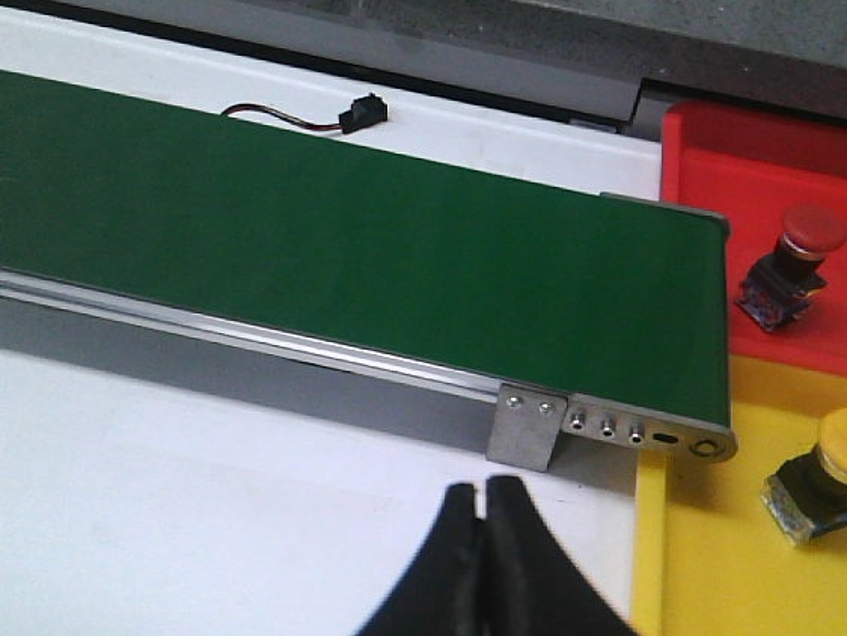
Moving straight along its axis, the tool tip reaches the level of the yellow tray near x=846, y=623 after 0.19 m.
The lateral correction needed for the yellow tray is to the right.
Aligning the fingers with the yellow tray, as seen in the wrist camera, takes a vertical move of 0.18 m down.
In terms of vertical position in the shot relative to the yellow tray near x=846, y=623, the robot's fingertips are further up.
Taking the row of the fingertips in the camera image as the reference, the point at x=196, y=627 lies below it.
